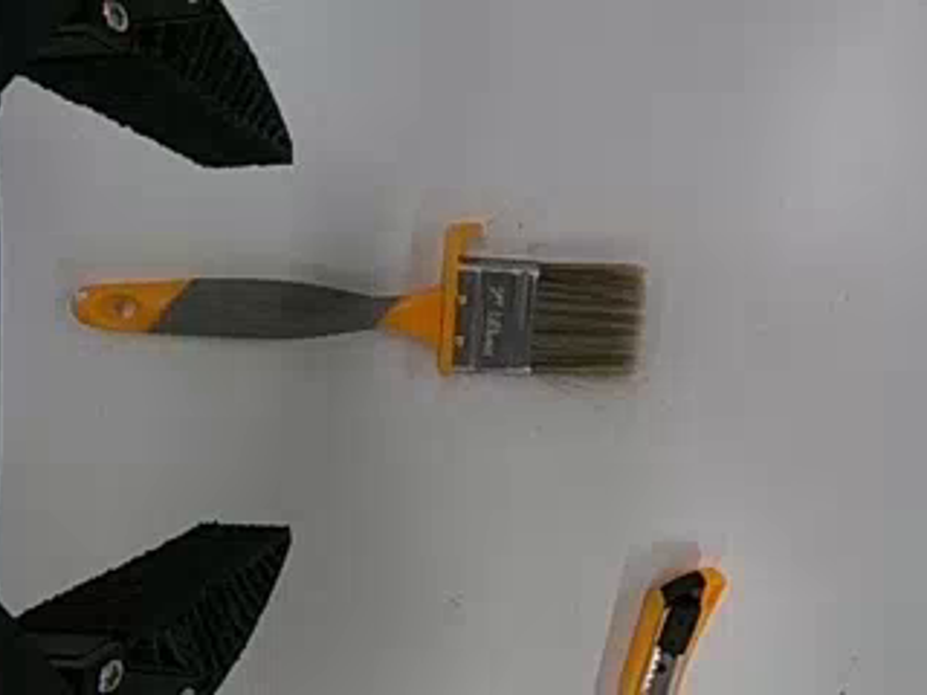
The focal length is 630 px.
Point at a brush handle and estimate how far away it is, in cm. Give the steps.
Location: (210, 308)
Opposite edges: (237, 279), (237, 337)
Apparent size = 337 − 279 = 58 px
Physical size ≈ 2.3 cm
Depth = focal length × physical size ÷ apparent size = 630 × 2.3 ÷ 58 = 25.0 cm
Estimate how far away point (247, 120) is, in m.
0.180
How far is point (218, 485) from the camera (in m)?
0.267
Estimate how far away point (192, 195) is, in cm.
24.2
